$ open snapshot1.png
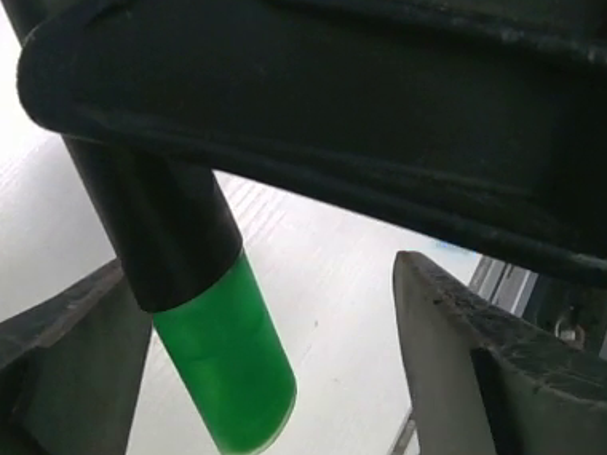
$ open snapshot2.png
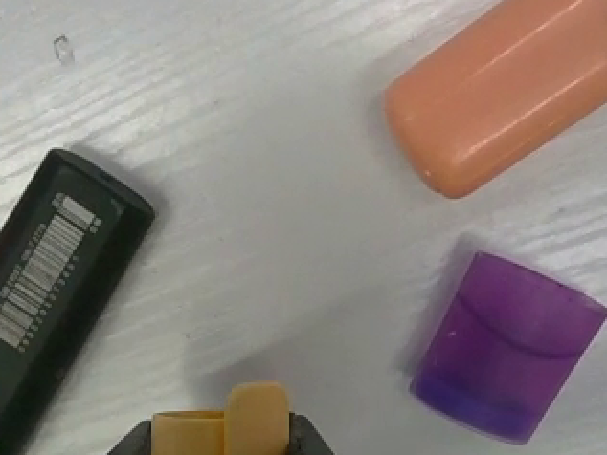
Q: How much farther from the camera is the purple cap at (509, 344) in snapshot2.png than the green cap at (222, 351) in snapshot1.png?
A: 3.9 centimetres
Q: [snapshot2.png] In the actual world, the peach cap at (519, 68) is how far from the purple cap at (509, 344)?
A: 4.9 centimetres
